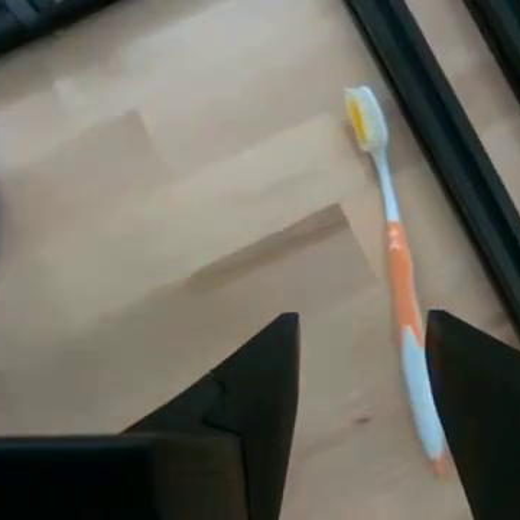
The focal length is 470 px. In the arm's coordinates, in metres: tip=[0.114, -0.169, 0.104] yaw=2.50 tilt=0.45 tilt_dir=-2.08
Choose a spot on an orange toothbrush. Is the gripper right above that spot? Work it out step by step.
Orange toothbrush: at (395, 275)
Going straight down, the gripper lands at: (363, 314)
Gap right in the picture ≈ 0.016 m
Gap up in the picture ≈ 0.019 m
Picture right, in the arm's axes = (cos(yaw), sin(yaw)) = (cos(2.50), sin(2.50)) = (-0.801, 0.598)
Picture up, in the arm's axes = (-sin(yaw), cos(yaw)) = (-0.598, -0.801)
Move = gap right × picture right + gap up × picture up = 0.016 × (-0.801, 0.598) + 0.019 × (-0.598, -0.801) = (-0.024, -0.006) m
Target = tip + move = (0.114, -0.169) + (-0.024, -0.006) = (0.090, -0.175) m
Distance to move = √((-0.024)² + (-0.006)²) = 0.025 m
Lined up (within 0.02 m)? 0.025 ≥ 0.02, so no
